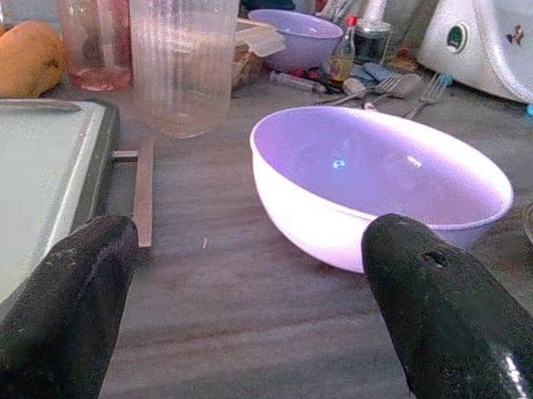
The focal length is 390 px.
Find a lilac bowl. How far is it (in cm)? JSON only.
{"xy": [335, 168], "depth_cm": 27.1}
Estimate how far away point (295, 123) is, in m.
0.258
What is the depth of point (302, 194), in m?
0.177
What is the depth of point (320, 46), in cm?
50.7
